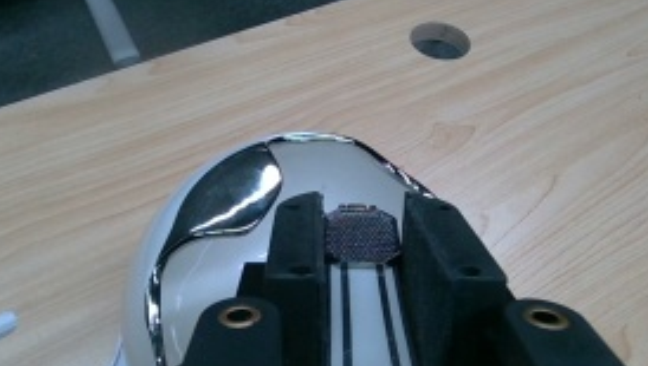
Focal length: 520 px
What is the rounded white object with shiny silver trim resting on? The rounded white object is resting on the table.
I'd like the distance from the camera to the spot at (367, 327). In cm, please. Somewhere near 8.7cm.
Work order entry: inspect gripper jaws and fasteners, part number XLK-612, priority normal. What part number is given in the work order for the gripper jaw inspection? The part number given is XLK-612.
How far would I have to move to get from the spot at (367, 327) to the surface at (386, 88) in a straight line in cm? I'd say 31.7cm.
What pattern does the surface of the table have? The table has a light wood-grain pattern.
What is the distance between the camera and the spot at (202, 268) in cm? Estimated at 16.0cm.
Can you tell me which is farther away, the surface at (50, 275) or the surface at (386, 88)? The surface at (386, 88) is further away.
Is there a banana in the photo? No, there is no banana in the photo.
